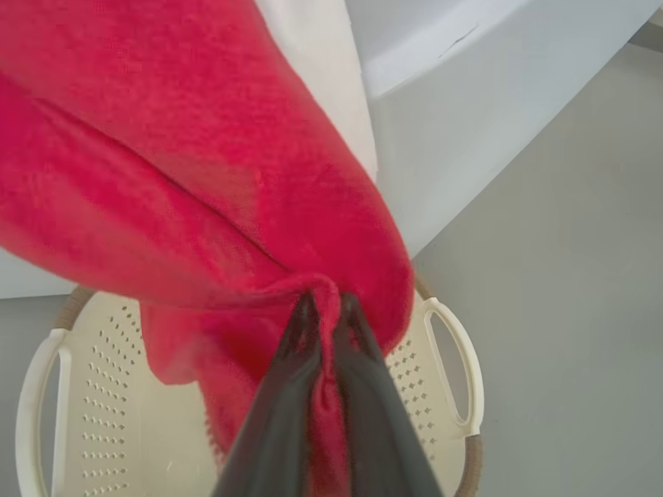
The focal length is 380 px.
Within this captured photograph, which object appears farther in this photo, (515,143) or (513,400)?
(513,400)

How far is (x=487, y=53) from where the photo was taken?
0.209m

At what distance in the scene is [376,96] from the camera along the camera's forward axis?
0.217 meters

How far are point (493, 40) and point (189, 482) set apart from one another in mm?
404

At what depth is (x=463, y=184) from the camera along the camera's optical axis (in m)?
0.329

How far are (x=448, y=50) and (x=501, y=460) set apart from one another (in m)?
0.464

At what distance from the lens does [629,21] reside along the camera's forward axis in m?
0.209

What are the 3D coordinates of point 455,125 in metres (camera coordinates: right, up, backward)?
(0.084, 0.082, -0.257)

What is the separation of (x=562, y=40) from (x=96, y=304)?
353 mm

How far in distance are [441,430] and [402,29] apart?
0.273m

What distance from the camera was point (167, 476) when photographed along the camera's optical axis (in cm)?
31.7

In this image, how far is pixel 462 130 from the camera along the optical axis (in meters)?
0.263

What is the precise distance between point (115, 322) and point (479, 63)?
0.319m

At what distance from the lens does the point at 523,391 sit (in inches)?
19.78

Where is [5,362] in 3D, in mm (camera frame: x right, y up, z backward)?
(-311, -108, -334)

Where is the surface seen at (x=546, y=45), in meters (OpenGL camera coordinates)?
(0.121, 0.114, -0.212)

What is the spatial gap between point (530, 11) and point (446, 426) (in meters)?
0.272

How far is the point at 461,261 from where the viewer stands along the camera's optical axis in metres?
0.588

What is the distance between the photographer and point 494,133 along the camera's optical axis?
0.274 m
